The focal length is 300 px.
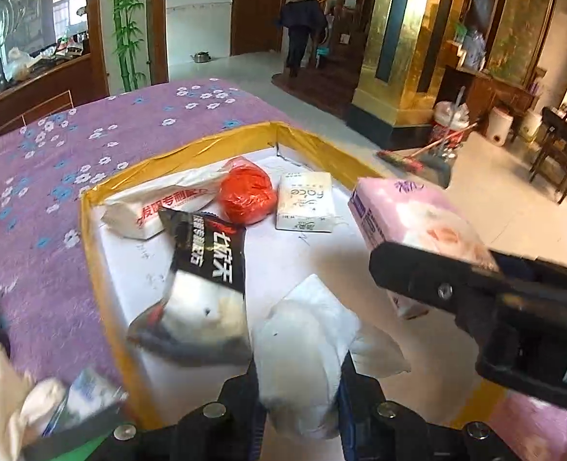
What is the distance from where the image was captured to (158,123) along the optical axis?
0.44m

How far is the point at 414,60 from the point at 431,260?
204.5 centimetres

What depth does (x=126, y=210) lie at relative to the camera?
21.1cm

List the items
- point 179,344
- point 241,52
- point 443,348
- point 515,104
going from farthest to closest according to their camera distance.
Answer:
point 241,52
point 515,104
point 443,348
point 179,344

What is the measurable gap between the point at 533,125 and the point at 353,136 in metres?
3.01

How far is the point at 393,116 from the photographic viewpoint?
188.3cm

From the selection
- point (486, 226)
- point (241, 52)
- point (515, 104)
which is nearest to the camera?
point (486, 226)

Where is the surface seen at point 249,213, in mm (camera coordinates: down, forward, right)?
(-14, 239, -28)

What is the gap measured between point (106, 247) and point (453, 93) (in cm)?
245.9

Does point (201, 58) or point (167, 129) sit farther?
point (201, 58)

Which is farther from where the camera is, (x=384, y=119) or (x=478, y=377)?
(x=384, y=119)

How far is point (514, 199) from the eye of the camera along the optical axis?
6.194 ft

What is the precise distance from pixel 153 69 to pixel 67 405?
133.3 cm

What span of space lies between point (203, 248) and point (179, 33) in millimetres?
4642

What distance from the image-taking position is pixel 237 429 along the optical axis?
69 mm

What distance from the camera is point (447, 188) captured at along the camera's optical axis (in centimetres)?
178.8

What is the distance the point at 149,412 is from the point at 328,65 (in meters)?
3.41

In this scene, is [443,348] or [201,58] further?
[201,58]

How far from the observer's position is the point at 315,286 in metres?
0.12

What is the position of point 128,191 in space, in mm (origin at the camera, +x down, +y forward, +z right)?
(-34, 211, -121)

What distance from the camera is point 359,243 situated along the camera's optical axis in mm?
244

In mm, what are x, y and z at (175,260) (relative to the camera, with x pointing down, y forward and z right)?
(16, 160, -61)

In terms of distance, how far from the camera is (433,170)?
5.983 ft
